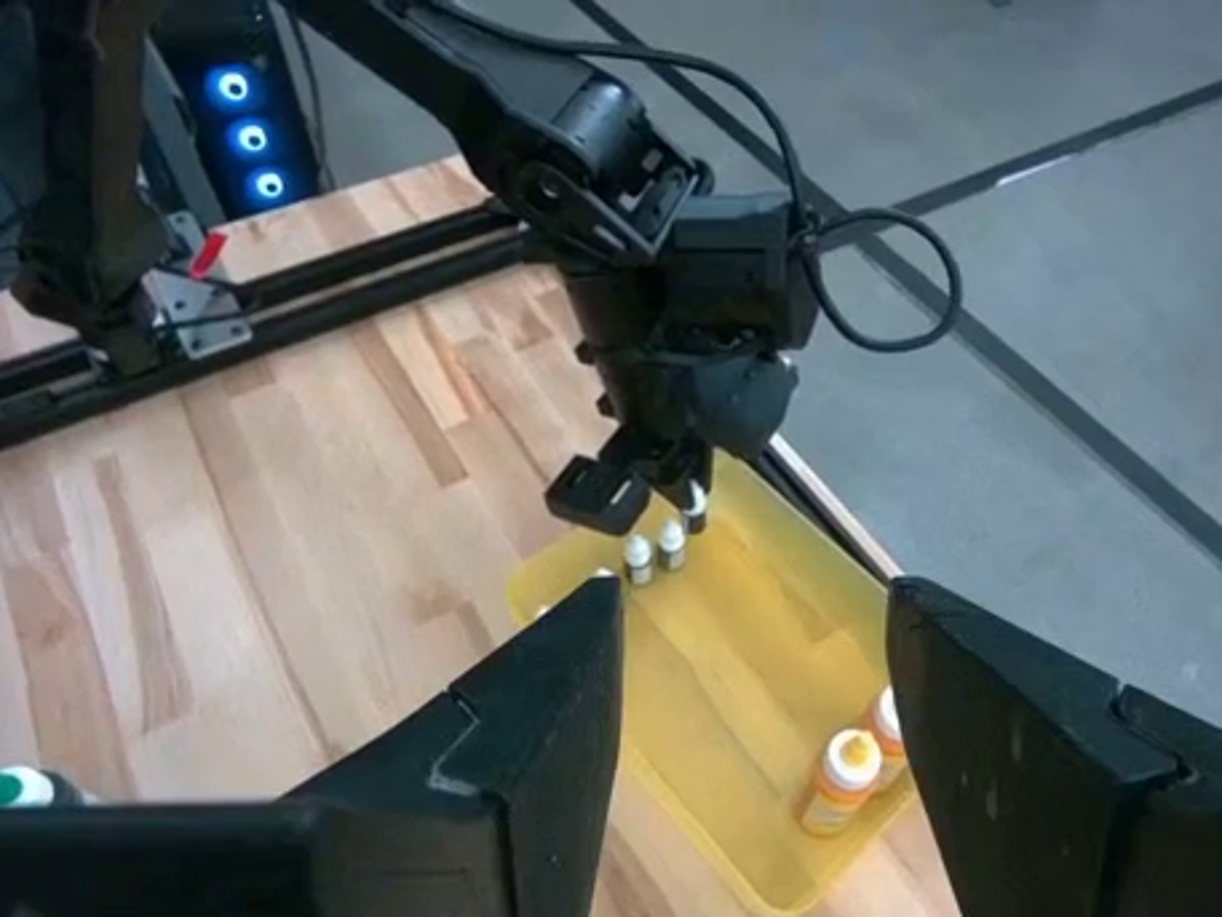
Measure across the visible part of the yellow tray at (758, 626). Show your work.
Actual span: about 19.9 cm
Edge pixels: (661, 801), (864, 573)
Span in pixels = sqrt((864 - 661)^2 + (801 - 573)^2) = 305 px
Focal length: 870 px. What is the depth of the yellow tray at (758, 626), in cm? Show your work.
Distance = focal length * actual span / span in pixels = 870 * 19.9 / 305 = 56.8 cm
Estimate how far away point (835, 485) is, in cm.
176.5
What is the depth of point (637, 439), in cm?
49.8
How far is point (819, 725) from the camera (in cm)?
55.3
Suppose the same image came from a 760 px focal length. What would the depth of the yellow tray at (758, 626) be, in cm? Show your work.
Distance = focal length * actual span / span in pixels = 760 * 19.9 / 305 = 49.6 cm
